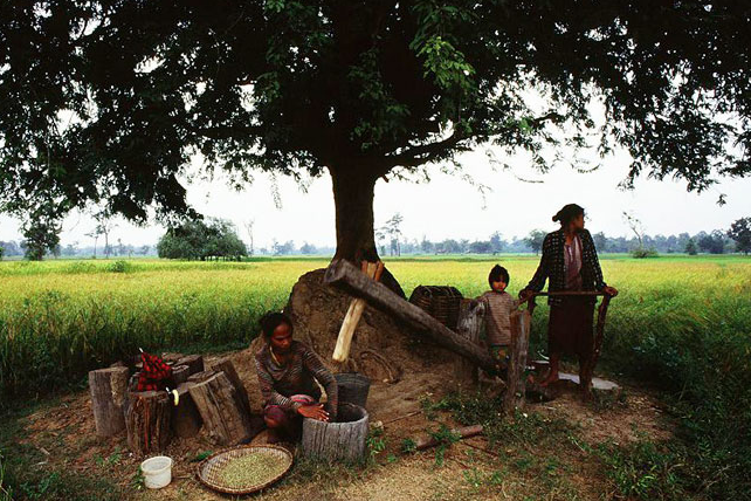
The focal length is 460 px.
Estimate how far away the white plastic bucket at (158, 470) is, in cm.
410.5
